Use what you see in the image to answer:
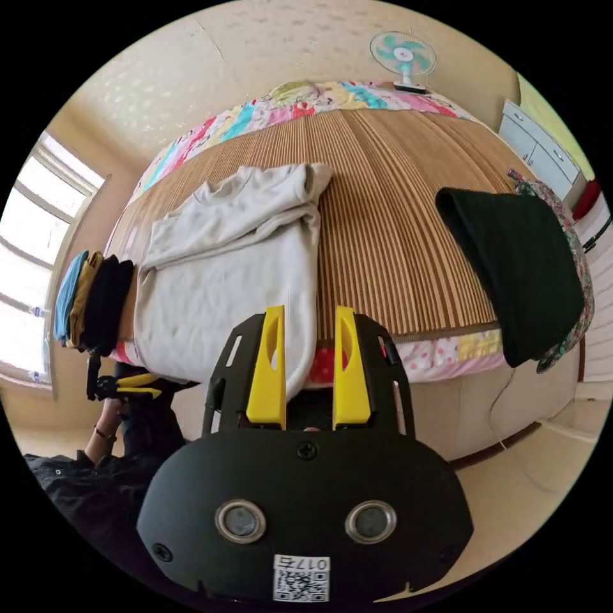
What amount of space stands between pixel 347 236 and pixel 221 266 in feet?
0.79

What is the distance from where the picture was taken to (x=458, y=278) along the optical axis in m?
0.23

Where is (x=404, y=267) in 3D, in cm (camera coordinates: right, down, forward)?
(14.8, -7.0, 24.9)

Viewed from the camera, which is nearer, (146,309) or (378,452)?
(378,452)

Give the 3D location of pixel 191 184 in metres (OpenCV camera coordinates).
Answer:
(-0.419, -0.461, 0.465)

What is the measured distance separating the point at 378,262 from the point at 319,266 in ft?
0.31

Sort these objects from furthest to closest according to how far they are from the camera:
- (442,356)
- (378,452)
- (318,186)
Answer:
(318,186) → (442,356) → (378,452)

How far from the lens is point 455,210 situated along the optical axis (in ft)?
0.73

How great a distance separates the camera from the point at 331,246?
28.4 cm

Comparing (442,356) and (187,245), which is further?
(187,245)

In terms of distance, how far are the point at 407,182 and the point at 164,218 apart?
66.1 centimetres

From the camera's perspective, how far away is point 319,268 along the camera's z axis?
279mm

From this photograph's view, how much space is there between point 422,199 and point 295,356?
37.1 cm

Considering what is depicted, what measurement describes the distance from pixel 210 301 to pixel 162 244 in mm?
265

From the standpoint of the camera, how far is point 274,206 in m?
0.29

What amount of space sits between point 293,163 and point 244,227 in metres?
0.23

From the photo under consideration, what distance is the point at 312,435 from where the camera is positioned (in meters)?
0.05

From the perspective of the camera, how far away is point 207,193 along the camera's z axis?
0.36 metres

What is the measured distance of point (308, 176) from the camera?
29.4cm

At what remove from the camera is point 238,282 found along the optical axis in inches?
11.77

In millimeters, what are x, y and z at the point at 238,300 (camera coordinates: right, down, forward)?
(-118, -22, 291)

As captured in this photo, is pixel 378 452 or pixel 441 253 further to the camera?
pixel 441 253

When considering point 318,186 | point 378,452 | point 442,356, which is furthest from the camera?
point 318,186
